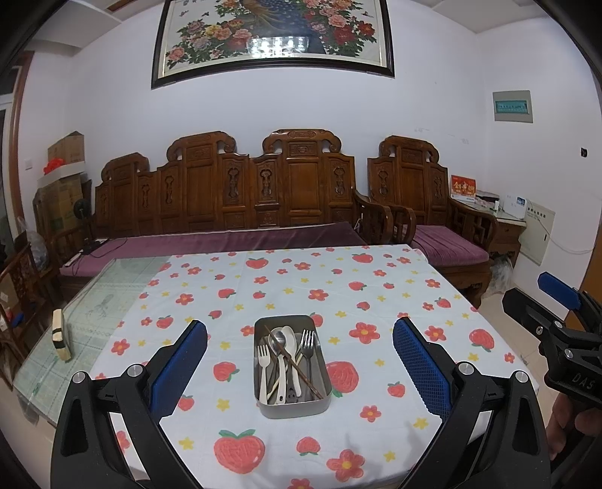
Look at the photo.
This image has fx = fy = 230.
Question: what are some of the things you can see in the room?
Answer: a table with a patterned cloth, a tray of cutlery, carved wooden seats, a framed flower picture, cardboard boxes

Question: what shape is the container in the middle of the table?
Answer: it's a rectangle with rounded corners.

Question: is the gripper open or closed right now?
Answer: it's wide open

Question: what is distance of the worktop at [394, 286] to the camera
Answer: ~0.665 metres.

